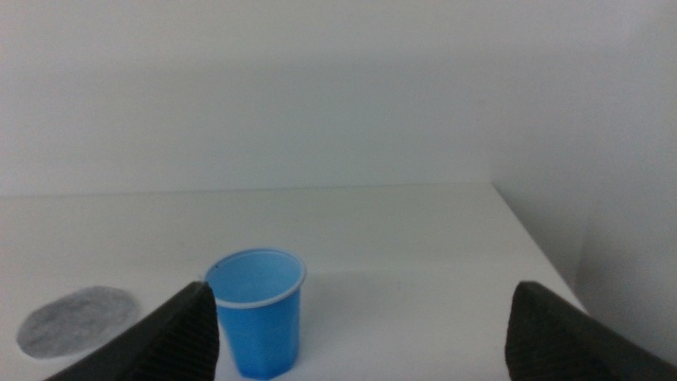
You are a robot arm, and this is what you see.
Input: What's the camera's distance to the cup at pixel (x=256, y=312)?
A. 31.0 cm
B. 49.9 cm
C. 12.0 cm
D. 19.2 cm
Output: A
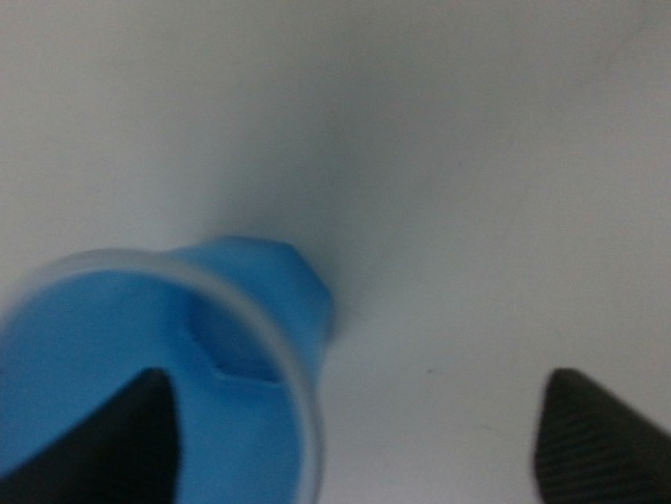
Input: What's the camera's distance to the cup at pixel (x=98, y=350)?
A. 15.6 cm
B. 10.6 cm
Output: A
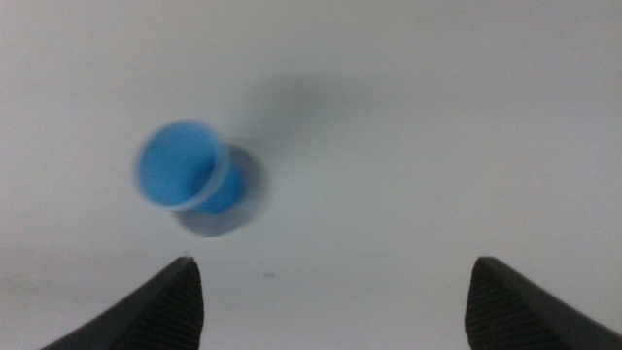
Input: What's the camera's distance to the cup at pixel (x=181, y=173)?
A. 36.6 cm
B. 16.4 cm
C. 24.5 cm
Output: A
